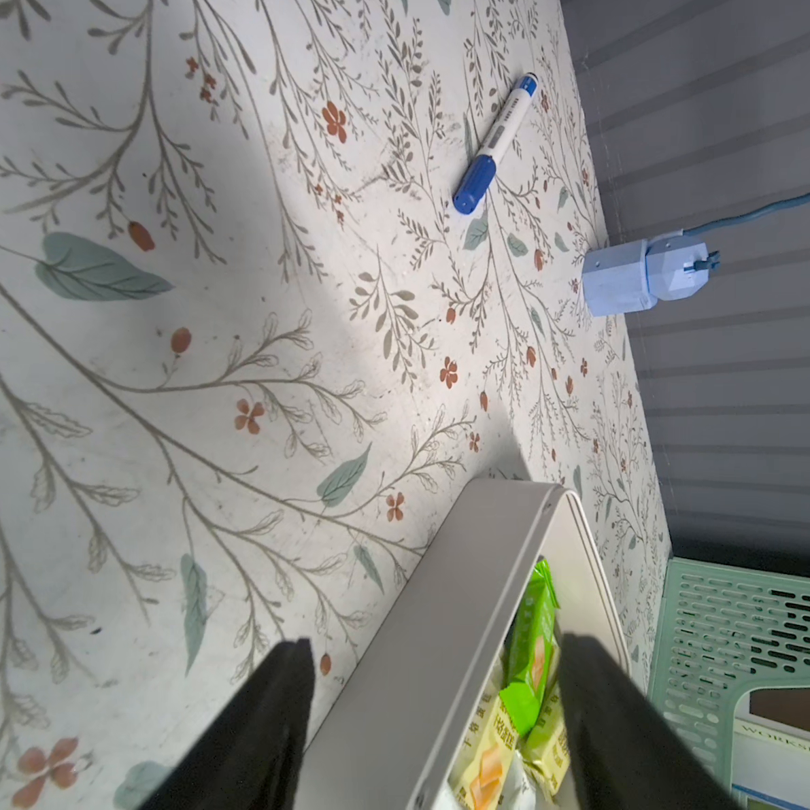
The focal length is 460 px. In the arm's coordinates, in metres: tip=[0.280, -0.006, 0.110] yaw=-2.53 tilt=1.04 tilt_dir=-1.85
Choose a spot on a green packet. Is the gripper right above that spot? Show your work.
Green packet: pixel (533, 647)
Going straight down, the gripper lands at: (205, 584)
Gap right in the image: about 0.191 m
Gap up in the image: about -0.069 m
Image right, in the arm's axes = (cos(yaw), sin(yaw)) = (cos(-2.53), sin(-2.53)) = (-0.819, -0.574)
Image up, in the arm's axes = (-sin(yaw), cos(yaw)) = (0.574, -0.819)
Move = gap right * image right + gap up * image up = 0.191 * (-0.819, -0.574) + (-0.069) * (0.574, -0.819) = (-0.196, -0.053) m
Goal = tip + move = (0.280, -0.006) + (-0.196, -0.053) = (0.084, -0.059) m
Distance to move = sqrt((-0.196)^2 + (-0.053)^2) = 0.203 m
Lined up (within 0.02 m)? 0.203 >= 0.02, so no
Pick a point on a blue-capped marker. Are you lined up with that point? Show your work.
Blue-capped marker: pixel (479, 176)
Going straight down, the gripper lands at: (205, 584)
Gap right in the image: about 0.141 m
Gap up in the image: about 0.192 m
Image right, in the arm's axes = (cos(yaw), sin(yaw)) = (cos(-2.53), sin(-2.53)) = (-0.819, -0.574)
Image up, in the arm's axes = (-sin(yaw), cos(yaw)) = (0.574, -0.819)
Move = gap right * image right + gap up * image up = 0.141 * (-0.819, -0.574) + 0.192 * (0.574, -0.819) = (-0.005, -0.238) m
Goal = tip + move = (0.280, -0.006) + (-0.005, -0.238) = (0.275, -0.244) m
Distance to move = sqrt((-0.005)^2 + (-0.238)^2) = 0.238 m
Lined up (within 0.02 m)? 0.238 >= 0.02, so no
